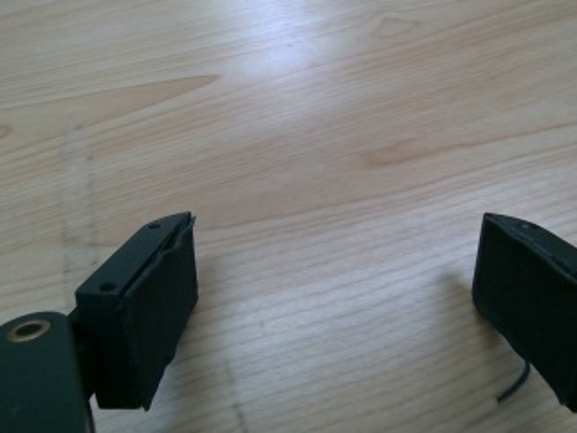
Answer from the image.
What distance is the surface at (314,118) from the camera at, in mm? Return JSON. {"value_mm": 137}
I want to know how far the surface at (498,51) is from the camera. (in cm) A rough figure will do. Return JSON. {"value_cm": 15}
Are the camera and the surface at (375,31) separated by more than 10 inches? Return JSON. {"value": false}
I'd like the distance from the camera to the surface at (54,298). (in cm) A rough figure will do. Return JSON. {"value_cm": 11}
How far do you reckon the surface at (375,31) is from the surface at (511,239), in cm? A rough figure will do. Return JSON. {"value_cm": 11}
